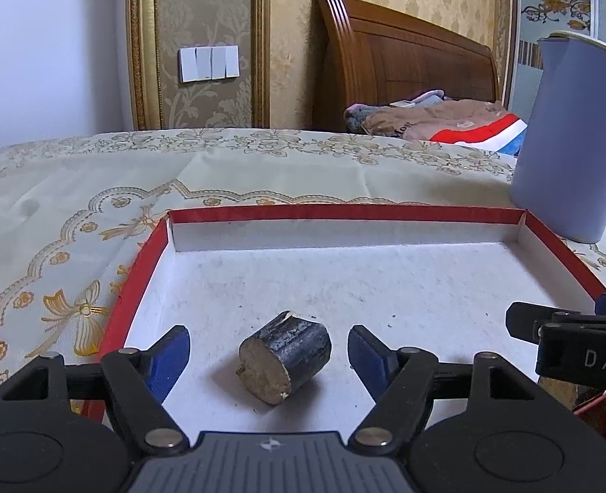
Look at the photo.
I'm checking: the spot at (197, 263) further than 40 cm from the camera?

no

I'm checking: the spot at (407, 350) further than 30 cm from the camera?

no

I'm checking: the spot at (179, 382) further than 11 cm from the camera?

yes

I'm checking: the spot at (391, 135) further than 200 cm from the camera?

no

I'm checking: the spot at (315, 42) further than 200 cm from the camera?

no

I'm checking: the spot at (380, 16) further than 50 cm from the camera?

yes

